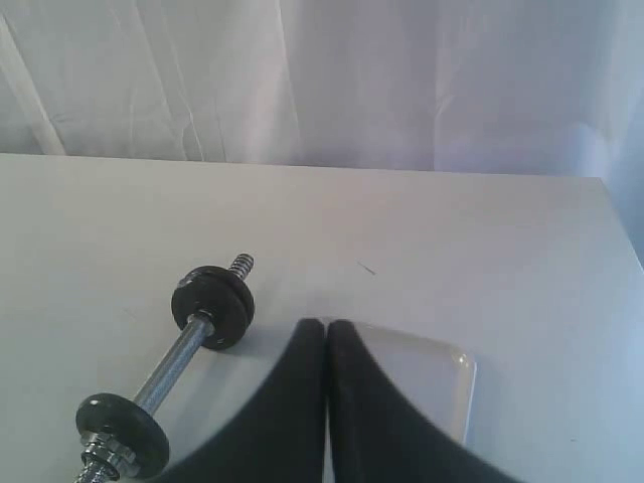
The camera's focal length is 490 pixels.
Question: Depth-wise, which is further back, the spot at pixel <212, 85> or the spot at pixel <31, 273>?
Answer: The spot at pixel <212, 85>.

Question: How far away does the spot at pixel <433, 285> sit from the point where this was shot, in centimetres?
Answer: About 65.5 cm.

Question: Next, the distance between the spot at pixel <433, 285> and the spot at pixel <27, 162>. Give it in centimetres.
Answer: About 86.8 cm.

Question: What's the distance from my viewpoint to the spot at pixel <135, 246>, in centimetres?
Answer: About 76.2 cm.

